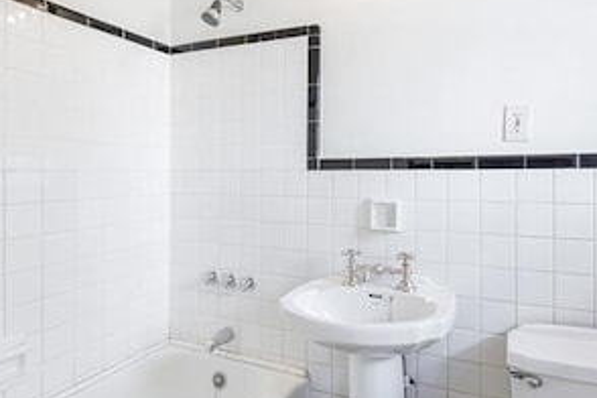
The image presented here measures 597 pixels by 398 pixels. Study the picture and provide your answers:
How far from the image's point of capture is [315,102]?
181 cm

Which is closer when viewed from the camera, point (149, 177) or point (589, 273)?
point (589, 273)

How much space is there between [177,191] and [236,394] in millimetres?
913

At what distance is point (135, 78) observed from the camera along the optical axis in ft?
6.36

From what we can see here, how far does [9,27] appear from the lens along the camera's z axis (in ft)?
4.77

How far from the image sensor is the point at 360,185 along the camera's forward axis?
1.75 metres

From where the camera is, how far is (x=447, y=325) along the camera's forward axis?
4.39 ft

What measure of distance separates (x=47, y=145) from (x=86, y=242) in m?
0.40

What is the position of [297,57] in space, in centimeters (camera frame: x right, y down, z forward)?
(-1, -58, 184)

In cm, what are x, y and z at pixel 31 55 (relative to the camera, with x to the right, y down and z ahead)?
(-91, -49, 152)

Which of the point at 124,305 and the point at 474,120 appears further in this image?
the point at 124,305

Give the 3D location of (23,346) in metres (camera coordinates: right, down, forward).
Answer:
(-0.91, 0.48, 1.54)

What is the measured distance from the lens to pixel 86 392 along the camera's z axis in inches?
68.4

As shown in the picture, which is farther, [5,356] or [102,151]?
[102,151]

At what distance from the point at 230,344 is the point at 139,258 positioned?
54 centimetres

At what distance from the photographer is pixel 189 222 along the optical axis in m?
2.11

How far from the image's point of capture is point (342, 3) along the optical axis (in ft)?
5.78

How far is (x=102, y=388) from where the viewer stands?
1.79 metres

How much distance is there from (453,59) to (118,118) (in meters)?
1.32

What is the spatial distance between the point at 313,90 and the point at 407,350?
40.2 inches

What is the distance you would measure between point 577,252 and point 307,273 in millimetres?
935
